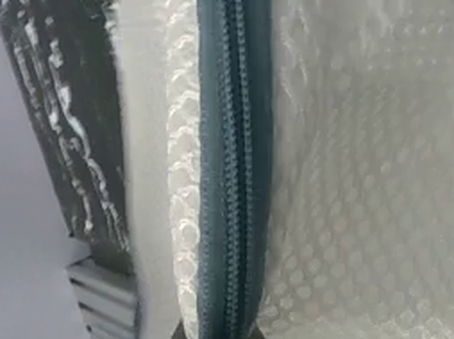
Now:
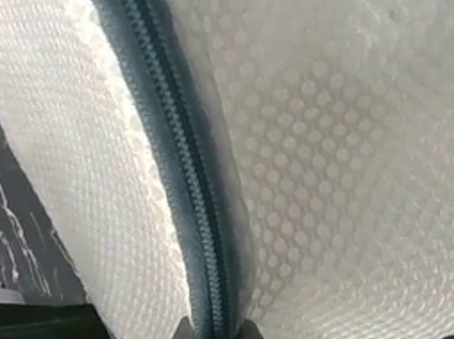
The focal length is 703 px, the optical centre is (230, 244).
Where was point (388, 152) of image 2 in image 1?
moved
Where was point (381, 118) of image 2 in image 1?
moved
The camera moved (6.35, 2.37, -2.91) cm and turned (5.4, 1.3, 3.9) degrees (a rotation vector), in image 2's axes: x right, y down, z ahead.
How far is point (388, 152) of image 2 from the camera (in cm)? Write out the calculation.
In image 1: it moved, so can't triangulate
Depth by eye ≈ 15.2 cm
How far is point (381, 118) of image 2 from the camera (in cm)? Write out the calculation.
In image 1: it moved, so can't triangulate
Depth by eye ≈ 14.9 cm
